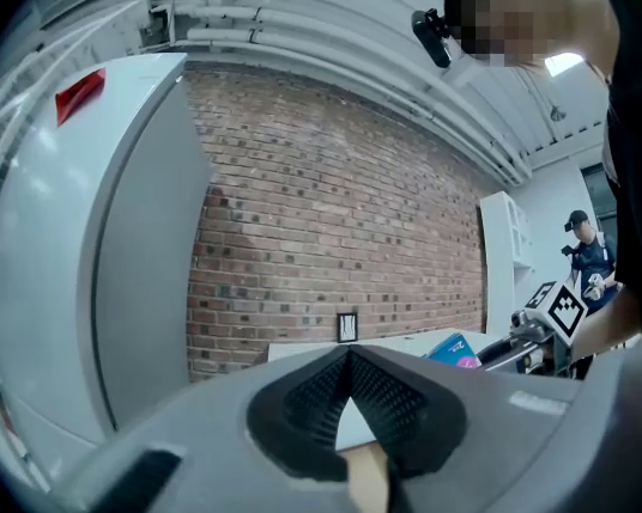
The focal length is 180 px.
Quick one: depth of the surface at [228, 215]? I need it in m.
0.82
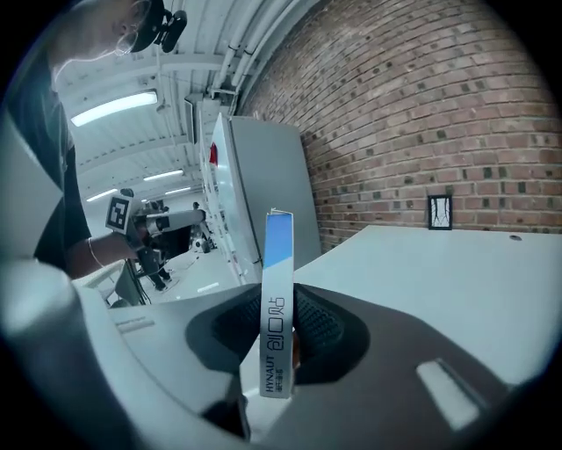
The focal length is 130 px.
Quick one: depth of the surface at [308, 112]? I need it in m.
0.82
